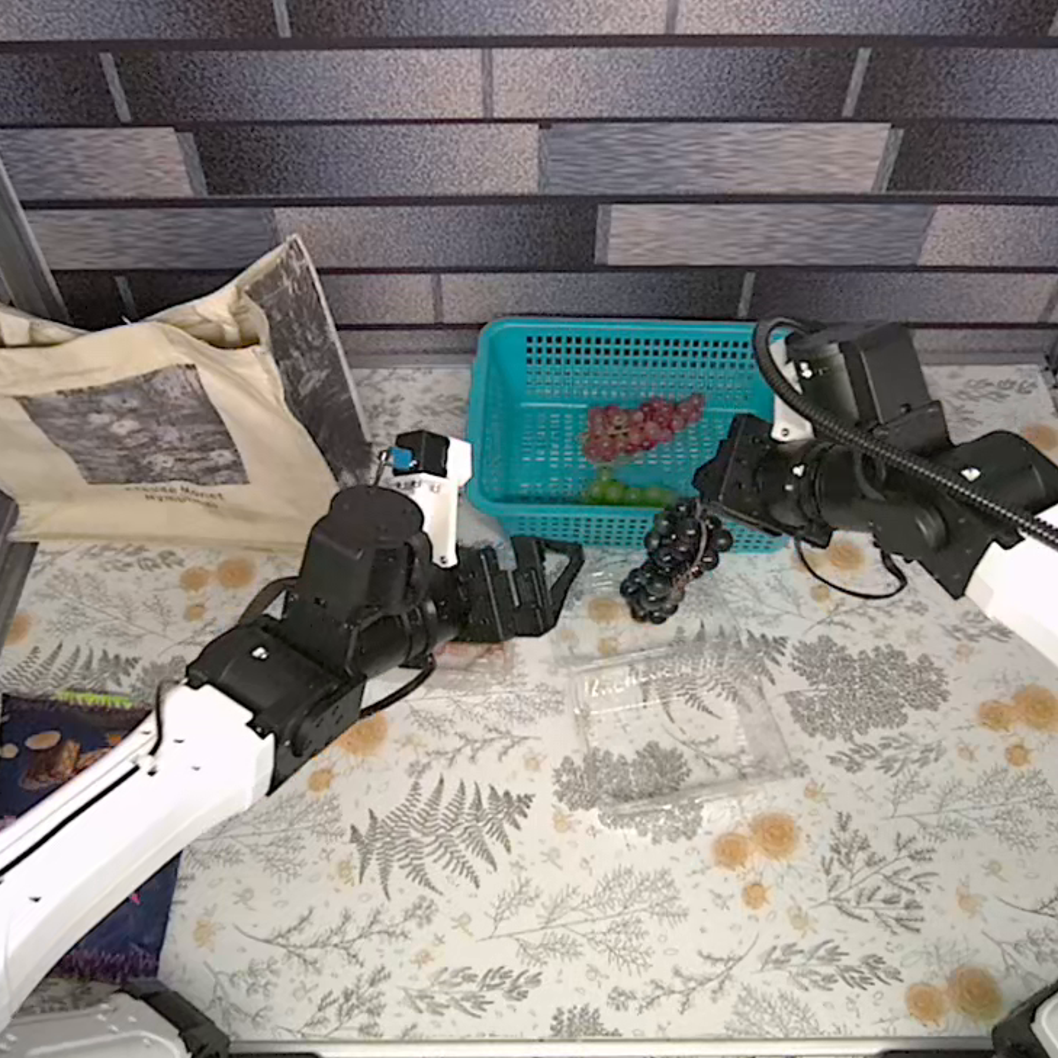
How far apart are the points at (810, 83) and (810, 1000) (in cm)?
80.6
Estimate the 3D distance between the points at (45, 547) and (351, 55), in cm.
57.8
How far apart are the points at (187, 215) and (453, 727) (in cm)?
60.6
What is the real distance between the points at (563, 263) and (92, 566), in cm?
59.3
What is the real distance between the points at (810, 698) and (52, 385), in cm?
72.4
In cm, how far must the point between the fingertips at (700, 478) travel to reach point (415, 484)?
22.7
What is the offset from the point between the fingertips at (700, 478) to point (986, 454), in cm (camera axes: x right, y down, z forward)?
10.9, -1.7, -24.4
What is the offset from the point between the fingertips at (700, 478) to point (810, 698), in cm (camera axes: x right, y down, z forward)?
13.0, 20.6, 16.4
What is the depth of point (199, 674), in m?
0.576
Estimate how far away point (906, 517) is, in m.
0.550
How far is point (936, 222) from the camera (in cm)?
113.8
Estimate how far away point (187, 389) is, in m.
0.923
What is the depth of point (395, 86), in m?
1.012
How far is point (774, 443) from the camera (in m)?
0.709
